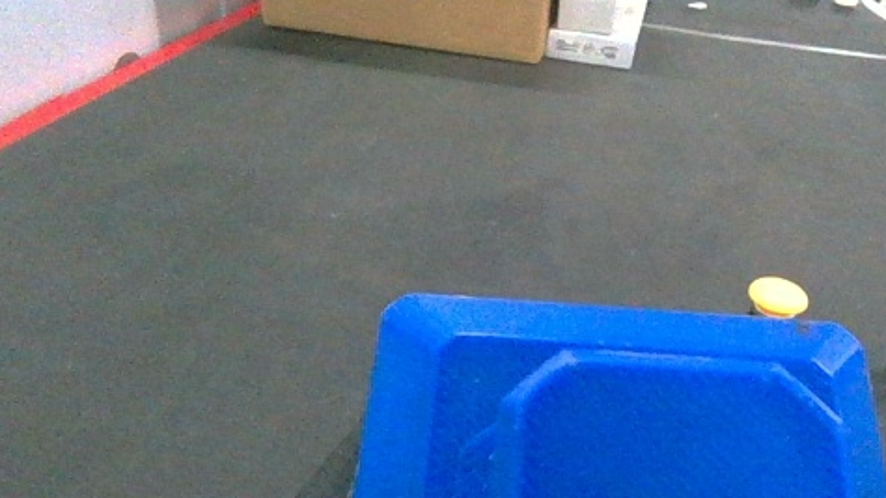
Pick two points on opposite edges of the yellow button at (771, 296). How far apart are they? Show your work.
True size ≈ 3.9 cm
Edges: (748, 296), (806, 296)
Apparent size = 806 - 748 = 58 px
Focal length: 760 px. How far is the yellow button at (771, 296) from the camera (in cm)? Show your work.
Depth = focal length × true size / apparent size = 760 × 3.9 / 58 = 51.1 cm
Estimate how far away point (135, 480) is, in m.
0.43
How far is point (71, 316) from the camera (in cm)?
55.6
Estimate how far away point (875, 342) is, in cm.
61.0
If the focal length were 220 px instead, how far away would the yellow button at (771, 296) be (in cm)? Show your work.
Depth = focal length × true size / apparent size = 220 × 3.9 / 58 = 14.8 cm
